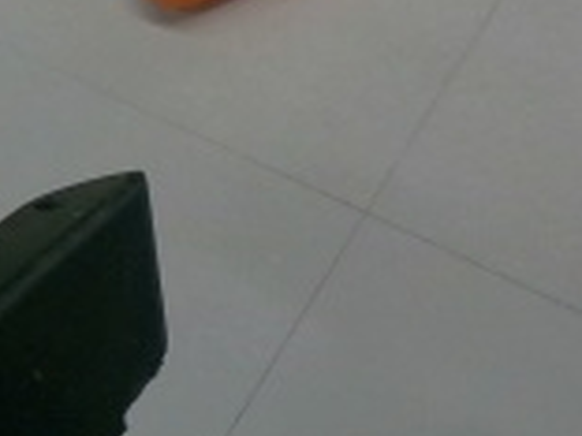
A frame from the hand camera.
the spot at (345, 98) depth value = 9 inches
the spot at (95, 76) depth value = 10 inches
the spot at (255, 31) minus the spot at (501, 318) depth = 2 inches
line length the spot at (162, 16) to the spot at (501, 318) = 6 inches
